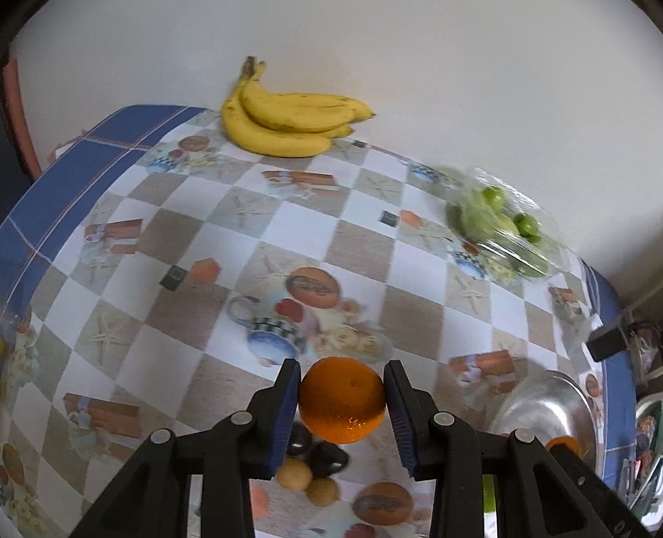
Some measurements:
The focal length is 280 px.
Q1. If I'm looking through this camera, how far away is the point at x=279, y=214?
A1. roughly 0.294 metres

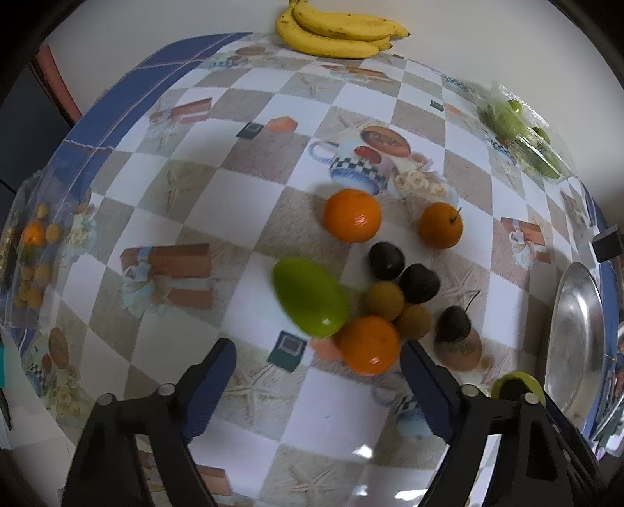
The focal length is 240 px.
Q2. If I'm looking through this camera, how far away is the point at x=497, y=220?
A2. roughly 0.194 metres

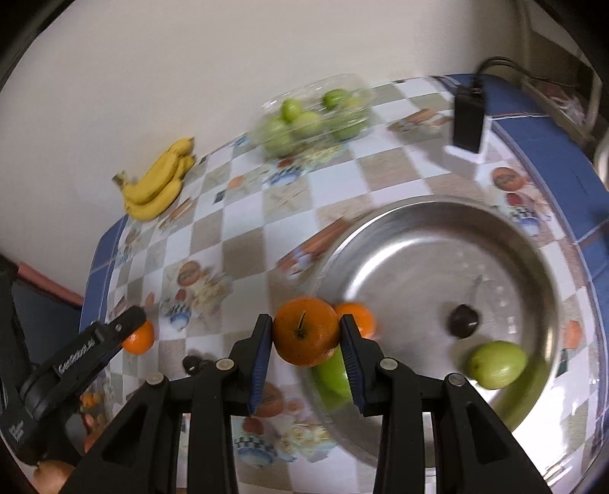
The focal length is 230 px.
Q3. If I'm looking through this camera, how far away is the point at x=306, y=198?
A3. roughly 0.277 metres

